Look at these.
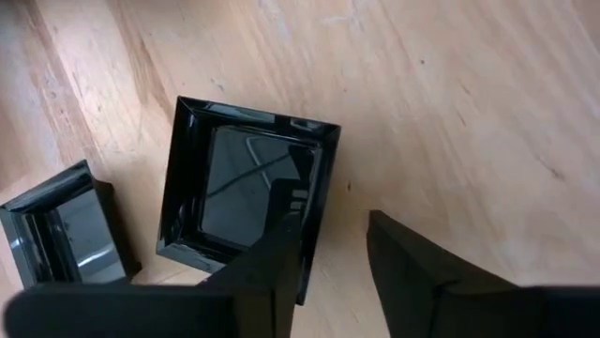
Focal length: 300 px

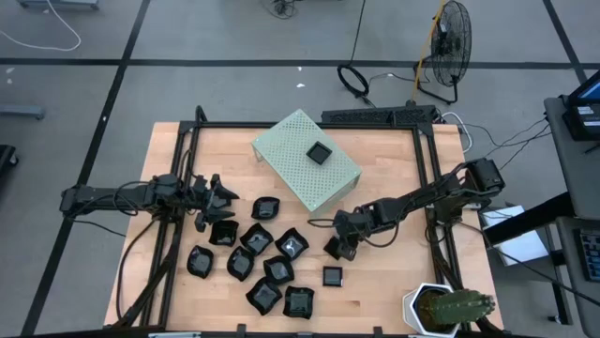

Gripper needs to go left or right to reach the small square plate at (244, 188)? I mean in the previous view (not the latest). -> left
